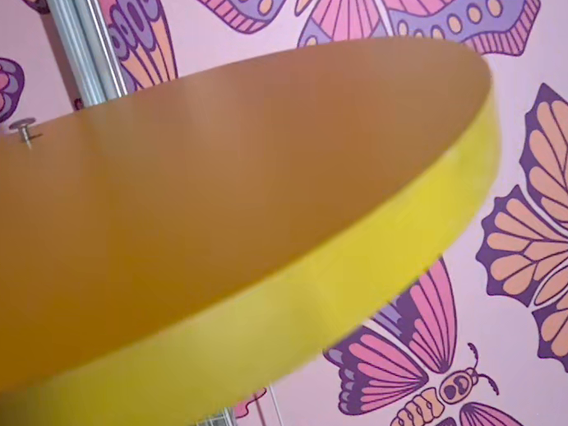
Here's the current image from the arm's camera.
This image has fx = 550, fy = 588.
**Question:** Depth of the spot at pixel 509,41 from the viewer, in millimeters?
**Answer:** 452 mm, roughly.

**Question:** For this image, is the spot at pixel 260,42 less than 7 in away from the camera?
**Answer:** no

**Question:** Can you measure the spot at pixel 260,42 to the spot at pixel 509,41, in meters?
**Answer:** Around 0.188 m, point to point.

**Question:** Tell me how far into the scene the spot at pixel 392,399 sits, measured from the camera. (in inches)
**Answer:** It's roughly 21.8 in from the lens.

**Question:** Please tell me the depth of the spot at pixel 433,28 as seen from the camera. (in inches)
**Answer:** The camera is 17.3 in from the spot at pixel 433,28.

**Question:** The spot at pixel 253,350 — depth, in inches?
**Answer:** 2.6 in.

